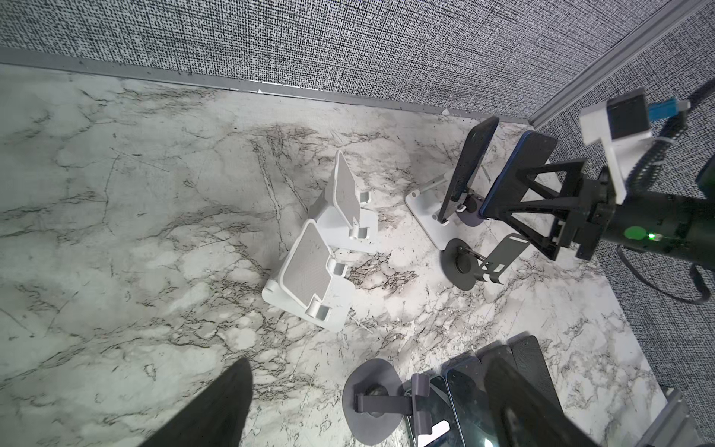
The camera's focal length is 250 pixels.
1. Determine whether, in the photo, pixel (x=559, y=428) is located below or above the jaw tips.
In the photo, pixel (x=559, y=428) is below the jaw tips.
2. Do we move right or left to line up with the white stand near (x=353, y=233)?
From what I can see, left.
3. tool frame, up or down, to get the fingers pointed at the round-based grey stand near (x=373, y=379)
It's down.
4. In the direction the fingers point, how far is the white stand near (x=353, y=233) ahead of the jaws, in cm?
Roughly 22.7 centimetres ahead of the tips.
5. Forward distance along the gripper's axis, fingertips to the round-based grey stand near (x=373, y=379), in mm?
Around 147 millimetres forward.
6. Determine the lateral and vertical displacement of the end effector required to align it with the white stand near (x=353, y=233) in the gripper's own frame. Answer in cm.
Go 1.5 centimetres left and 6.3 centimetres down.
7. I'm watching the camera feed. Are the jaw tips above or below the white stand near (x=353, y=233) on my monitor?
In the photo, the jaw tips are below the white stand near (x=353, y=233).
